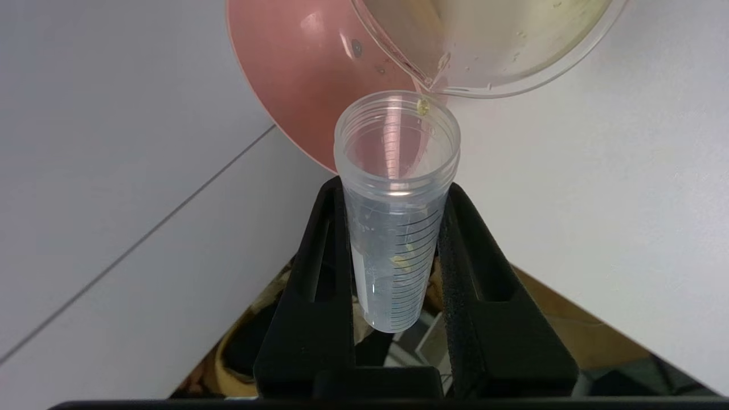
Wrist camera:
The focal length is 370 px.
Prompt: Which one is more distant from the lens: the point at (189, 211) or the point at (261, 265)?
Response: The point at (261, 265).

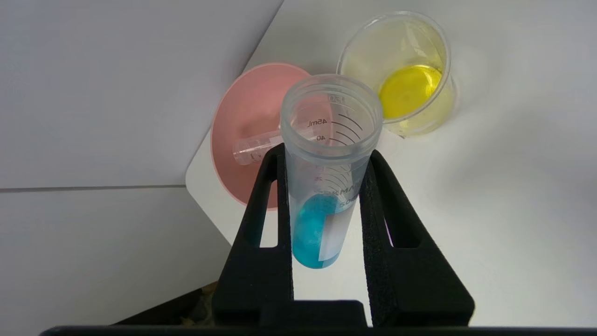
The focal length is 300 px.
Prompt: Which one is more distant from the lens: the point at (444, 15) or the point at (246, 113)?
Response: The point at (246, 113).

